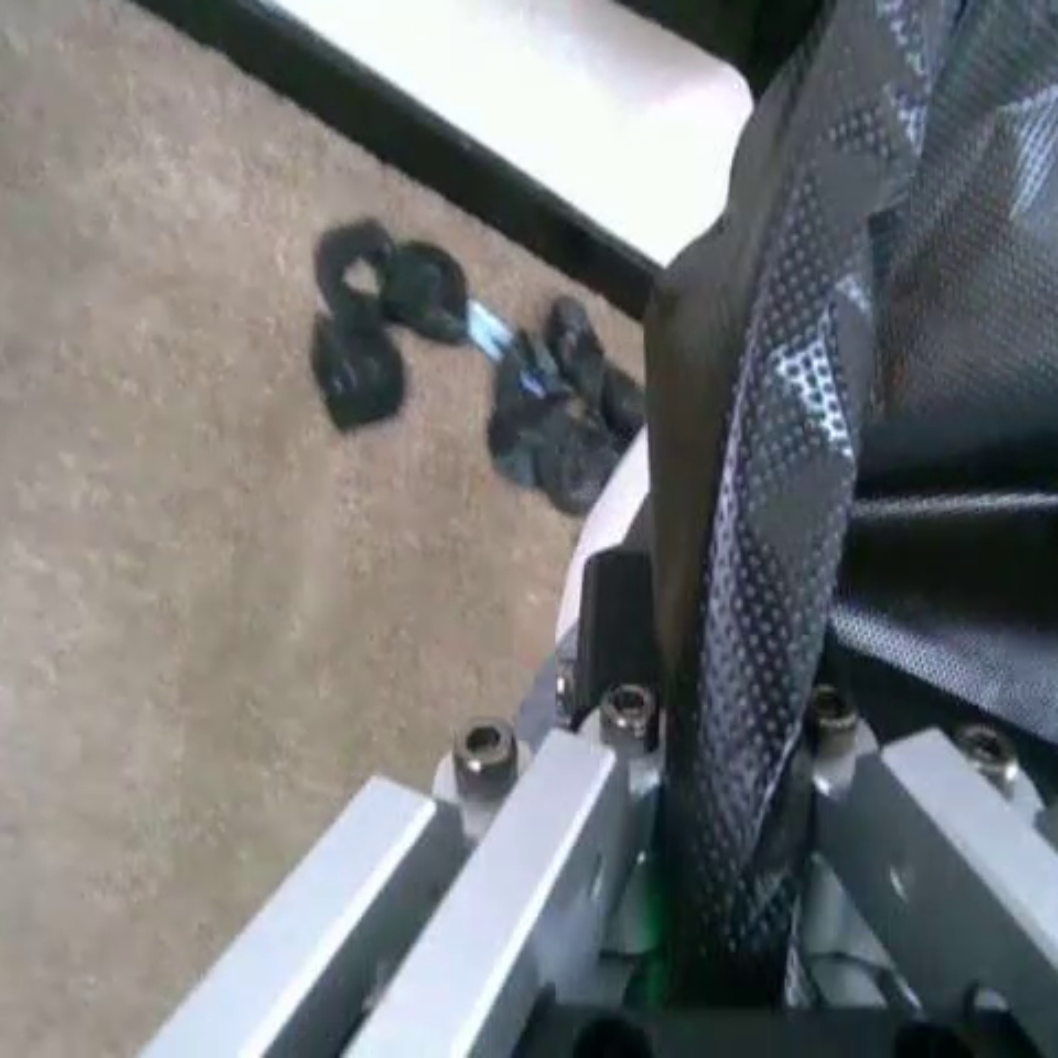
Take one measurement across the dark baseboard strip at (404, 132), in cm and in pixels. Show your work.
Physical span ≈ 4.5 cm
Endpoints: (386, 162), (422, 106)
Span in the image = √((422 - 386)² + (162 - 106)²) = 67 px
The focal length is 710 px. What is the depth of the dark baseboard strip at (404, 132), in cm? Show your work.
Depth = focal length · physical span / span in the image = 710 · 4.5 / 67 = 47.7 cm
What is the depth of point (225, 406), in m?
0.427
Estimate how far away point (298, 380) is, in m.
0.457
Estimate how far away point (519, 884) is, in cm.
6.8
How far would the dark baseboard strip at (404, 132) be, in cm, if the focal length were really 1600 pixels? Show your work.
Depth = focal length · physical span / span in the image = 1600 · 4.5 / 67 = 107.5 cm
